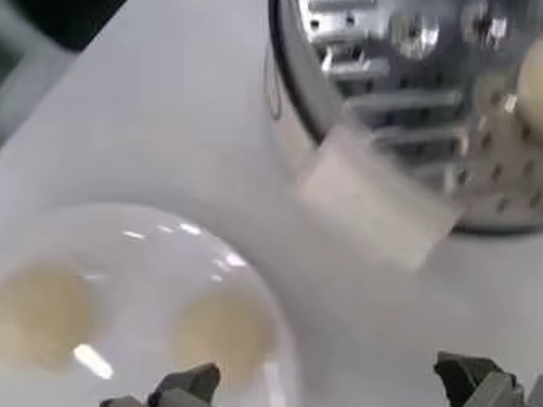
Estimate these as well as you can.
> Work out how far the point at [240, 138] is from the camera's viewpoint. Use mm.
498 millimeters.
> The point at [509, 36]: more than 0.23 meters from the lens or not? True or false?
True.
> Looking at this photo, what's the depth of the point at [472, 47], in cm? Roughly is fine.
37 centimeters.
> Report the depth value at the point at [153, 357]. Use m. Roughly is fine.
0.45 meters.
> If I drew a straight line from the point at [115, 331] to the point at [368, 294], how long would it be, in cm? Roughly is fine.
23 centimeters.
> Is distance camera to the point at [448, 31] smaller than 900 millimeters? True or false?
True.
